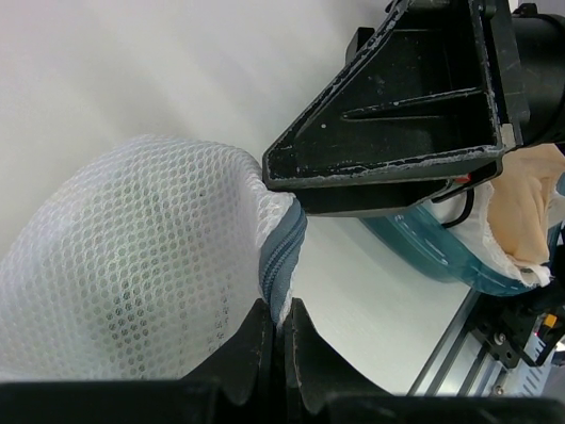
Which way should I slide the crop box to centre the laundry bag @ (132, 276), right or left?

left

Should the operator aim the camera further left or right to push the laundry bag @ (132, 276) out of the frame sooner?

right

